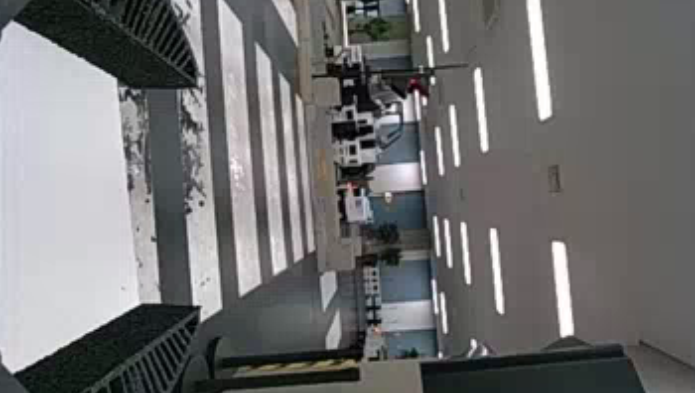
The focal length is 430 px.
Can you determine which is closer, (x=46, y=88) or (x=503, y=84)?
(x=46, y=88)

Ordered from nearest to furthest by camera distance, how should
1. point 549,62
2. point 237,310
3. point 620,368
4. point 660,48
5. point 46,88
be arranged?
point 46,88 < point 620,368 < point 660,48 < point 237,310 < point 549,62

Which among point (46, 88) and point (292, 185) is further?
point (292, 185)

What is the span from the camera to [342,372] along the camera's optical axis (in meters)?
2.153

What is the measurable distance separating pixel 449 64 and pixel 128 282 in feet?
26.980

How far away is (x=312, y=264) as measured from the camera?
603.1 cm

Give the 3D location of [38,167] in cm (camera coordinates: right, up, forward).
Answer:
(-32.1, 3.0, 45.1)

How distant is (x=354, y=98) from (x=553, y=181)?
5860mm

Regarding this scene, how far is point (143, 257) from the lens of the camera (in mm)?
1940

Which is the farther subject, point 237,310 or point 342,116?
point 342,116

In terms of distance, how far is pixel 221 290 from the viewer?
277.2 centimetres

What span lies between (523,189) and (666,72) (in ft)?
8.586

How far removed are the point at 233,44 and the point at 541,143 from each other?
118.90 inches

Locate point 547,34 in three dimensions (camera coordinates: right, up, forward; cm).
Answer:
(180.3, 146.6, 383.5)

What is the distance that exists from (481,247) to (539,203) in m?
2.841

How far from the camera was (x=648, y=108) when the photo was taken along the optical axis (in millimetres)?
2489

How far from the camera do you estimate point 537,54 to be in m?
4.007

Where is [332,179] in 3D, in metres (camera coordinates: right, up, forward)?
(-0.240, 0.276, 7.002)

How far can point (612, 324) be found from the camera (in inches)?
122.38

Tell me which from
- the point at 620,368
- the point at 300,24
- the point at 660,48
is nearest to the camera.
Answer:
the point at 620,368

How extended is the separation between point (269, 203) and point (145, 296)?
2.188 meters

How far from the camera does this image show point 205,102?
9.163 feet

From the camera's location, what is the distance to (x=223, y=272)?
2.845 metres
